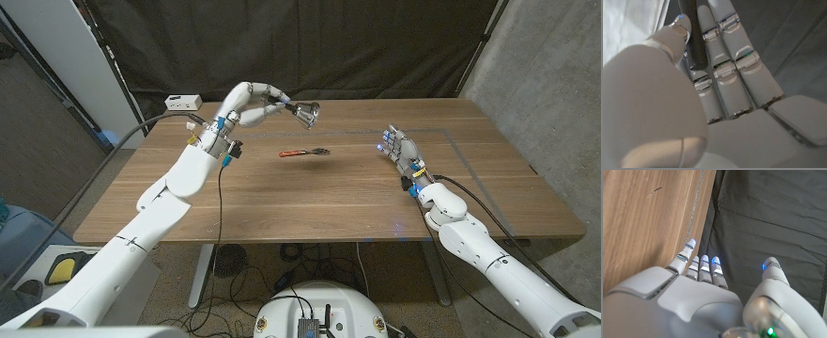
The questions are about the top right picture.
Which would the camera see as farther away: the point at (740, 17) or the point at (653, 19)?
The point at (653, 19).
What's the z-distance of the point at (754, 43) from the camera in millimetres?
Around 658 millimetres.
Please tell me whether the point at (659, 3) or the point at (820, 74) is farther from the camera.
The point at (659, 3).
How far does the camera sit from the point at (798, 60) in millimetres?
Around 571 millimetres.
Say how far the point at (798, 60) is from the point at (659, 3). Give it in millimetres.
Around 888 millimetres.
